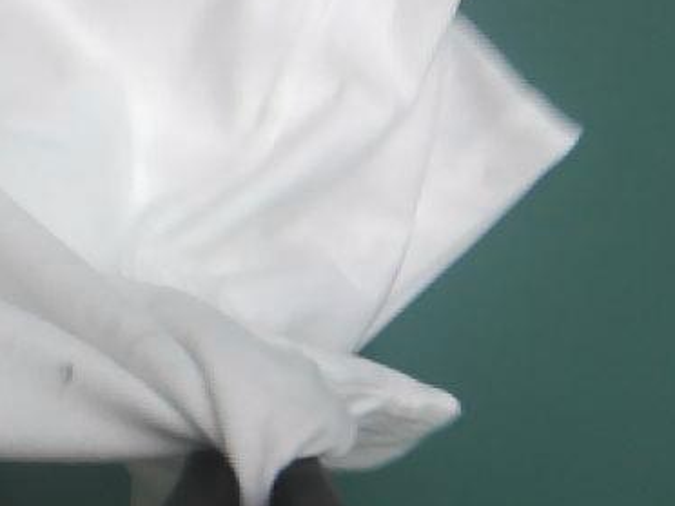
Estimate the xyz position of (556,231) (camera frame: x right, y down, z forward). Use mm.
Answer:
(63, -6, 272)

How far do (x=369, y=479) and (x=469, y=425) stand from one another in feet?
0.109

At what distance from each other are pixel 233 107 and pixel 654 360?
142mm

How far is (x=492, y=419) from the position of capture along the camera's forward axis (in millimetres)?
266

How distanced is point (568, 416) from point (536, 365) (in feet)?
0.057

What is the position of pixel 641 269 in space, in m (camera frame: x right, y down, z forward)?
(0.088, 0.005, 0.273)

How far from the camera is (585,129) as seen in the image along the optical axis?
0.276 m

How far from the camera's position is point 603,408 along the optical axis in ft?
0.883

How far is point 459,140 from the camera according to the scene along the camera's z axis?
0.884 feet

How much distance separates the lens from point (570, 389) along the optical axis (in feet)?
0.882

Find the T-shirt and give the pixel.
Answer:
[28,216]

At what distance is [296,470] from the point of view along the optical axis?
0.110 m

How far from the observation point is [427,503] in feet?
0.856

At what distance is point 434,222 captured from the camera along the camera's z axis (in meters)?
0.264
